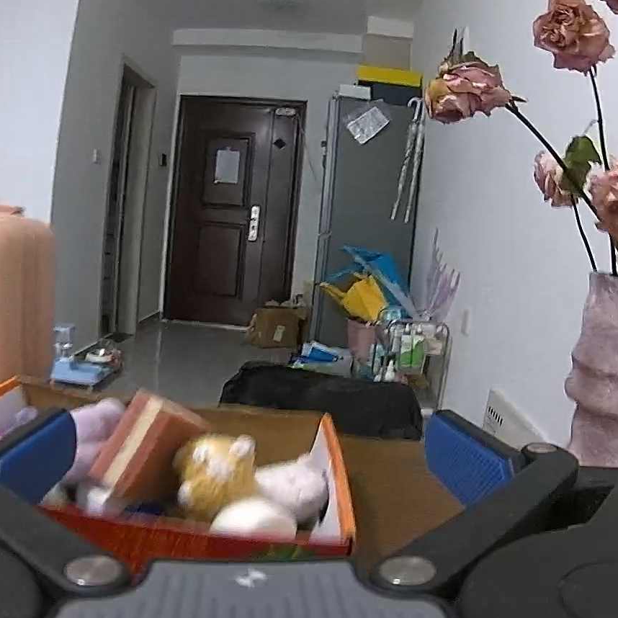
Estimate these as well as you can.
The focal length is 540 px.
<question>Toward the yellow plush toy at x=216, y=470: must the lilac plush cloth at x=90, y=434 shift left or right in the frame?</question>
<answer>right</answer>
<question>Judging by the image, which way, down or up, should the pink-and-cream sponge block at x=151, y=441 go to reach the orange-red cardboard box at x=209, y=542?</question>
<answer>down</answer>
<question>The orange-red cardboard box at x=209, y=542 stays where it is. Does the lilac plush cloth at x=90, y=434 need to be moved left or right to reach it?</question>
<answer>right</answer>
